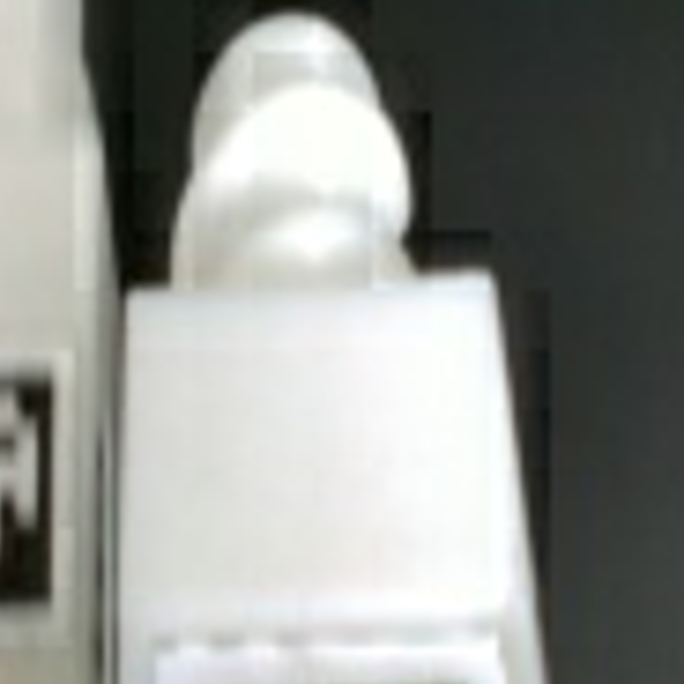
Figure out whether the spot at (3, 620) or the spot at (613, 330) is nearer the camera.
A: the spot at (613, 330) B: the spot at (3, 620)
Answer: B
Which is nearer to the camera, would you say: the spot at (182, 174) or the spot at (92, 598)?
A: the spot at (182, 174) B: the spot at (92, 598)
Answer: B
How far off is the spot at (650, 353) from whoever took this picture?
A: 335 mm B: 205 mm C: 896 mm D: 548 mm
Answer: B
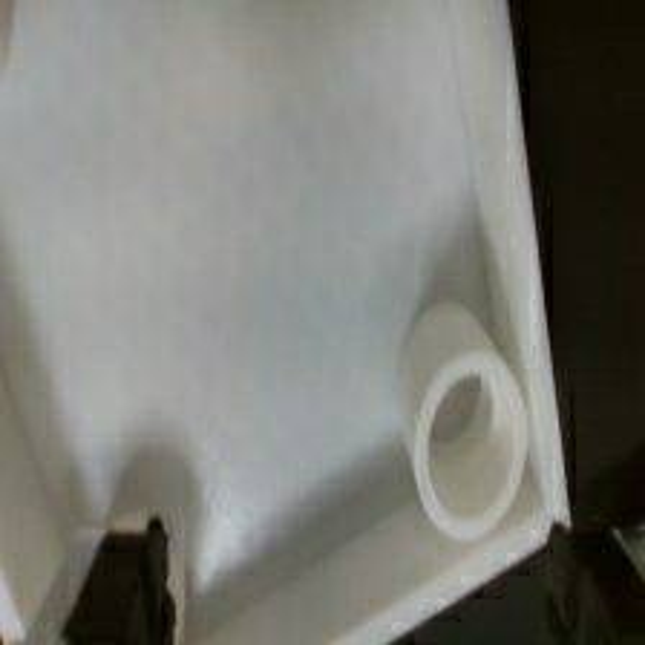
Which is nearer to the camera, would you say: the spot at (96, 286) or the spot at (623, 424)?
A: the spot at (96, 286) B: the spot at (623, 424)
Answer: A
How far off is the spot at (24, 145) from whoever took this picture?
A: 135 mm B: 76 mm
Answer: A
